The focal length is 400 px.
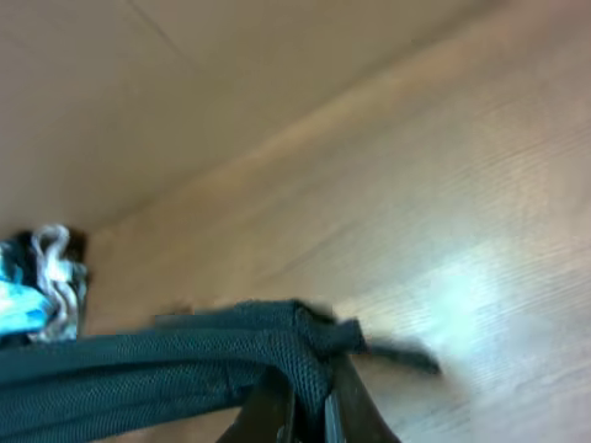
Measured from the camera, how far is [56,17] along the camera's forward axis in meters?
0.495

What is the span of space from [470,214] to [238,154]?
17.97 inches

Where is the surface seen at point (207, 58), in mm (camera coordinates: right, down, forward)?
(-131, -244, 599)

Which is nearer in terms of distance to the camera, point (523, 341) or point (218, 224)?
point (523, 341)

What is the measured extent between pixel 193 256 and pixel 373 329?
1.215 feet

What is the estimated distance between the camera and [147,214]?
2.819 ft

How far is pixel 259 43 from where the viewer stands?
60.1cm

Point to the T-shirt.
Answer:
(153, 368)

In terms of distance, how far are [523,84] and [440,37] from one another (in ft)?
0.571

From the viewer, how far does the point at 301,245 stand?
65.5cm

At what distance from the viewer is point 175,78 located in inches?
24.19

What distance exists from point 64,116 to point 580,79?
761 millimetres

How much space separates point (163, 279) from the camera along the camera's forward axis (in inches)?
30.19

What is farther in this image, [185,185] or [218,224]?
[185,185]

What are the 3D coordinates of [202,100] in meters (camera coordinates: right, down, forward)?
(-0.153, -0.201, 0.665)

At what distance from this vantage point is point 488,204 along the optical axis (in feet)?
1.773

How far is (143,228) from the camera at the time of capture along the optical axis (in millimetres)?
850

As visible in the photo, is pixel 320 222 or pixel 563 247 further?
pixel 320 222
